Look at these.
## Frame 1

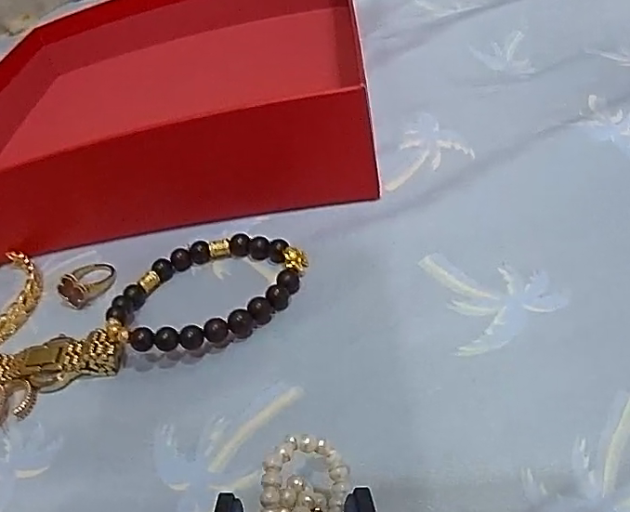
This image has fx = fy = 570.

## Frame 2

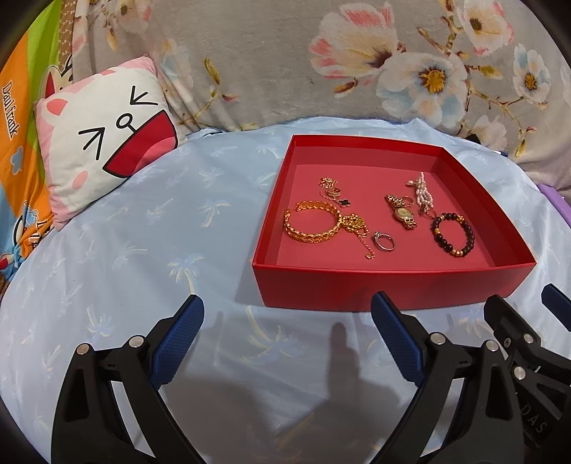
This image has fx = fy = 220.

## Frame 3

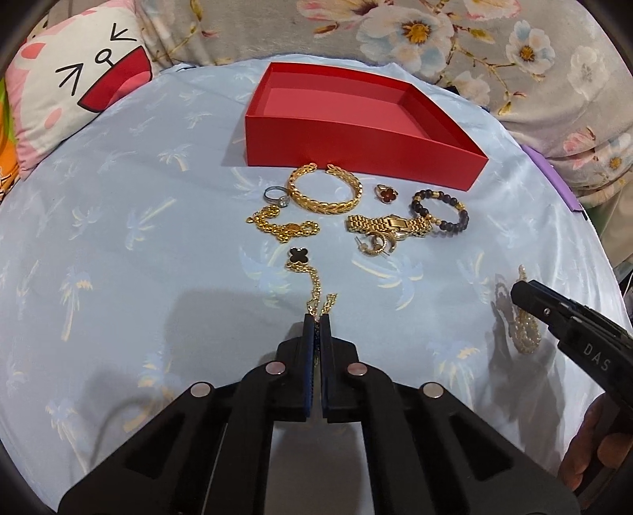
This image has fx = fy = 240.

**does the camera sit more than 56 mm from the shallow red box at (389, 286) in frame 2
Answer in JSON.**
{"estimate": true}

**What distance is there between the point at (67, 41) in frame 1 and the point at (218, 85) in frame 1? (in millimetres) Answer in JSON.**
{"estimate_mm": 171}

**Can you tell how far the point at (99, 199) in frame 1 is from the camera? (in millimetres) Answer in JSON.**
{"estimate_mm": 222}

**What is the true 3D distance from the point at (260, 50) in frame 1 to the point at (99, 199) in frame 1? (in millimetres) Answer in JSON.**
{"estimate_mm": 181}

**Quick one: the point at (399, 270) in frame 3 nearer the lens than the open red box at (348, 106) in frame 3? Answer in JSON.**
{"estimate": true}

